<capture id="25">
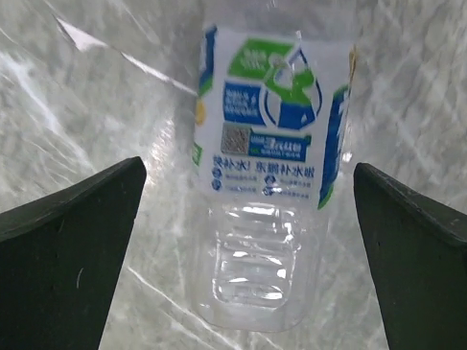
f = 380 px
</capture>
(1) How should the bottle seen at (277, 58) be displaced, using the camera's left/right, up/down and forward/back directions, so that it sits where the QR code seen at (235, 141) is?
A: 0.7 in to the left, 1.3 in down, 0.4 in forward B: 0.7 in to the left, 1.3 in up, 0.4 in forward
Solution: A
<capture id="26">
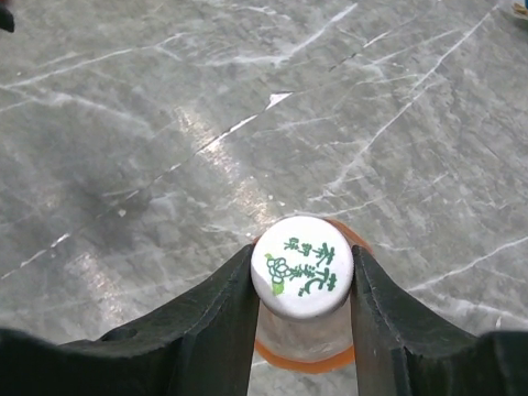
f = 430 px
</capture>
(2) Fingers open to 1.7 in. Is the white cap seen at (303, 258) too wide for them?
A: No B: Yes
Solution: A
